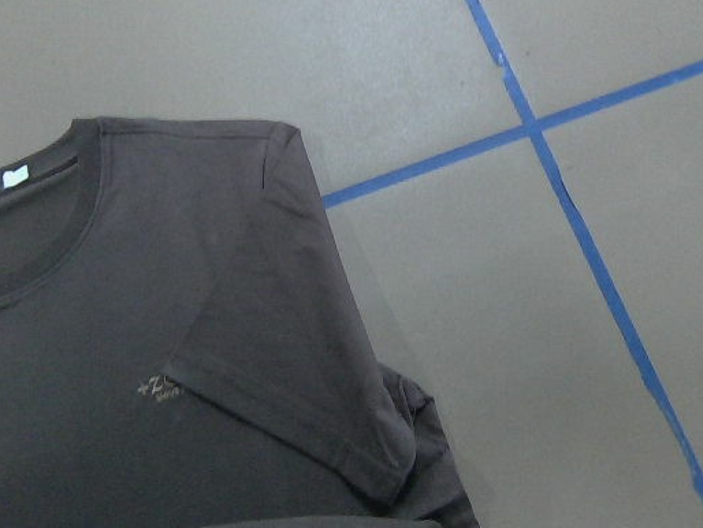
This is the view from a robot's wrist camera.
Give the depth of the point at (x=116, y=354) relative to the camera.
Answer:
Its depth is about 43.3 cm.
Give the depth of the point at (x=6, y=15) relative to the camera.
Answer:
Its depth is about 51.5 cm.
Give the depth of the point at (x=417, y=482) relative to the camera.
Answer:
Its depth is about 39.7 cm.
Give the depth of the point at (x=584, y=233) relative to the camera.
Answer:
Its depth is about 42.9 cm.
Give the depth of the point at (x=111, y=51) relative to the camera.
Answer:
Its depth is about 49.8 cm.
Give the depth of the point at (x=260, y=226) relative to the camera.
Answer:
Its depth is about 44.7 cm.
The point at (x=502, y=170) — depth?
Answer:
It's 44.6 cm away.
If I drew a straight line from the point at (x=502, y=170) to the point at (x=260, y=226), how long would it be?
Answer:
About 17.6 cm apart.
